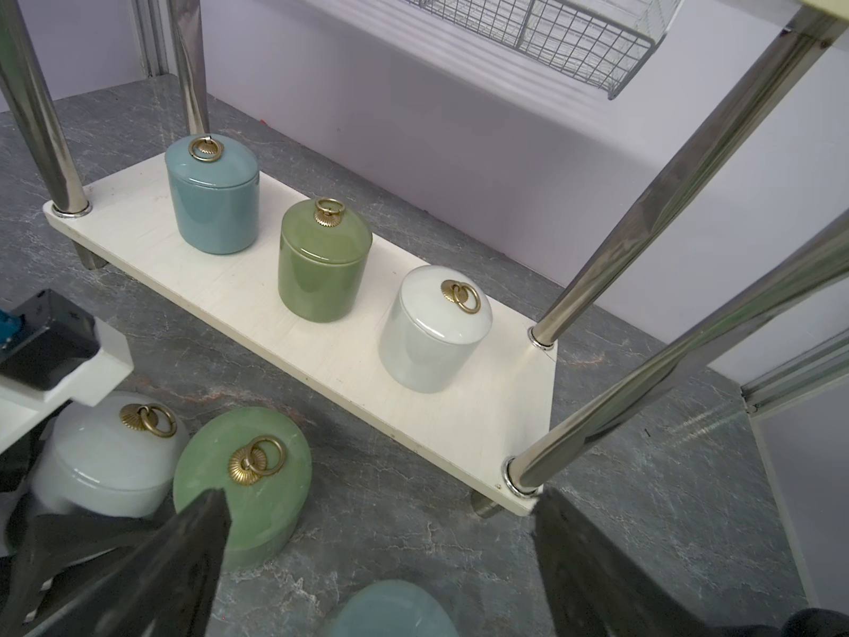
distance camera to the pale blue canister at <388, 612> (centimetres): 20
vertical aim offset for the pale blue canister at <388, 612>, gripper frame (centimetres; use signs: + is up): -15
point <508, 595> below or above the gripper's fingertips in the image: below
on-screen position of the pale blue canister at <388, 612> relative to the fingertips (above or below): below
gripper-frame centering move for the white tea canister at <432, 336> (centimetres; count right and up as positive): [4, -4]
